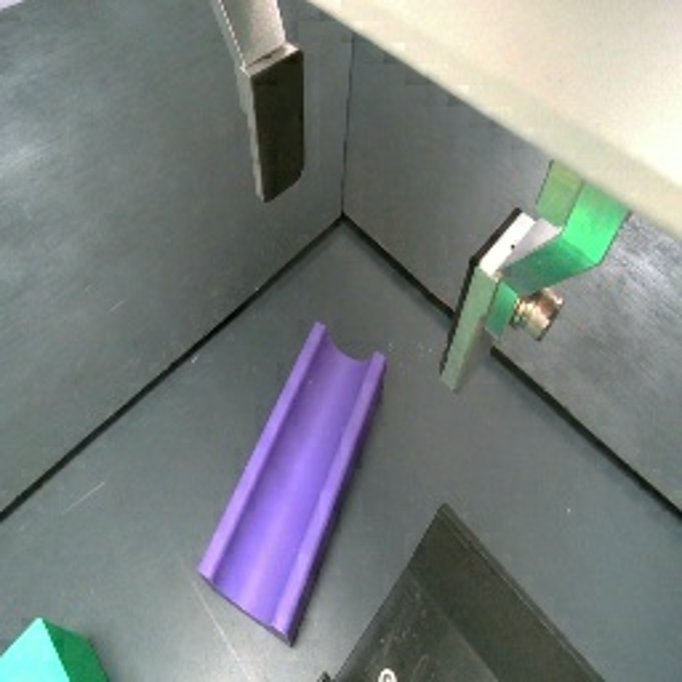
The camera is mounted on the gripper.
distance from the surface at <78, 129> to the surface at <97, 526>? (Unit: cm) 20.7 cm
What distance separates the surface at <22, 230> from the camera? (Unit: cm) 27.6 cm
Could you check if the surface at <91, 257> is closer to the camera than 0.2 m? no
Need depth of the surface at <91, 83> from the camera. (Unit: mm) 292 mm
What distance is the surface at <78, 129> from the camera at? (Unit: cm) 29.0 cm
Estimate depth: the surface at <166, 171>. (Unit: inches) 12.6 in
